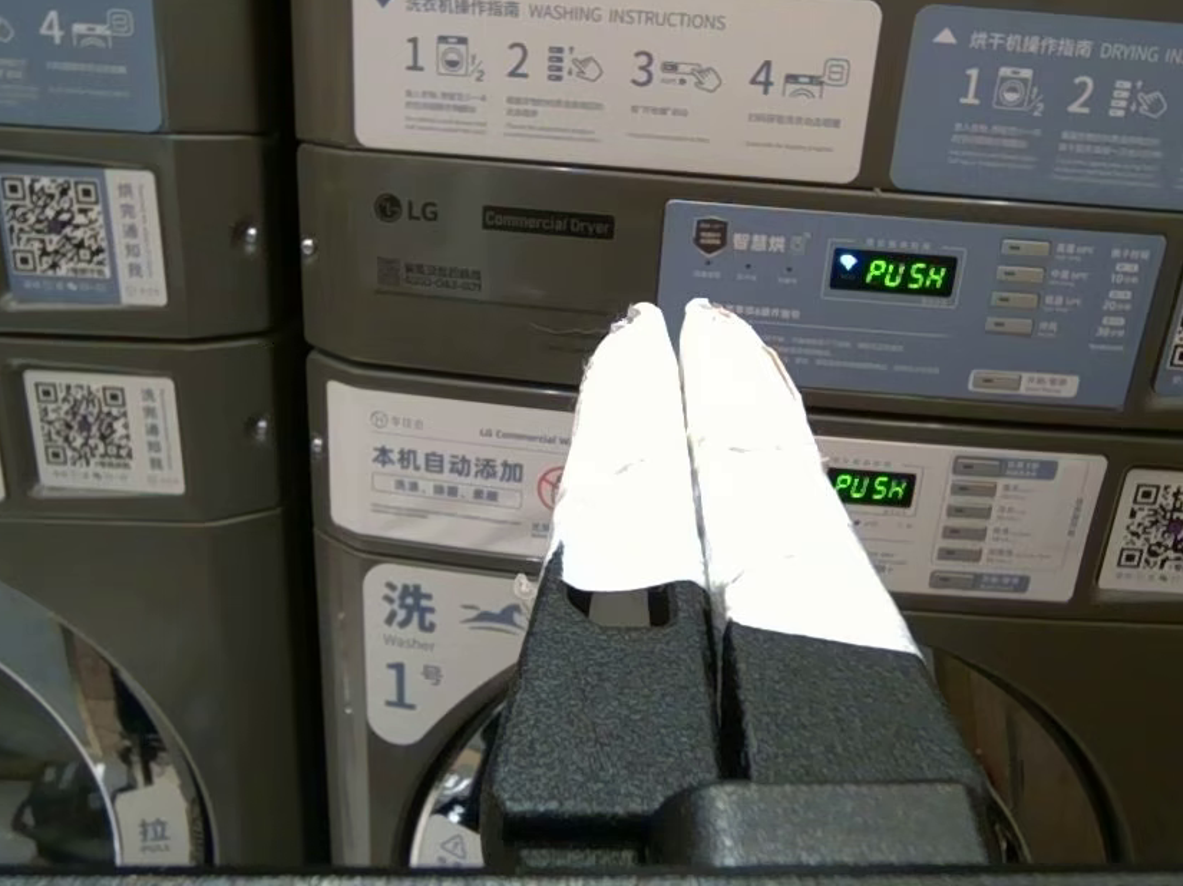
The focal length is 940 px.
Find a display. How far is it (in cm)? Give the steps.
Pixel: (865, 271)
Edge pixels: (830, 267), (956, 278)
Size in pixels = √((956 − 830)² + (278 − 267)²) = 126 px
True size ≈ 7.1 cm
Depth = focal length × true size ÷ size in pixels = 940 × 7.1 ÷ 126 = 53.0 cm
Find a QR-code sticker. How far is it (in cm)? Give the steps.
Pixel: (101, 415)
Edge pixels: (32, 429), (178, 436)
Size in pixels = √((178 − 32)² + (436 − 429)²) = 146 px
True size ≈ 9.6 cm
Depth = focal length × true size ÷ size in pixels = 940 × 9.6 ÷ 146 = 61.8 cm
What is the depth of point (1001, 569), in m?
0.60
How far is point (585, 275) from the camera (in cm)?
54.8
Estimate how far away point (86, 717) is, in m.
0.71
